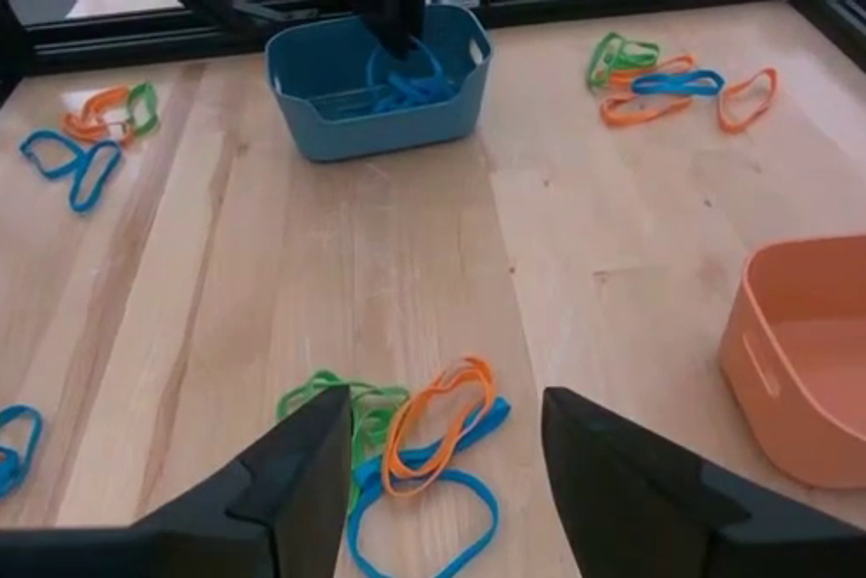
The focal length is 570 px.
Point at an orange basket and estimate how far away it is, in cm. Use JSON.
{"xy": [835, 342], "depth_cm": 28.0}
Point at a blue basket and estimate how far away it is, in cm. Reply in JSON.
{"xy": [317, 54], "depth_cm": 43.1}
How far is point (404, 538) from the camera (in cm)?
24.4
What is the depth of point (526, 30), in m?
0.512
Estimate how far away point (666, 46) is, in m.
0.476
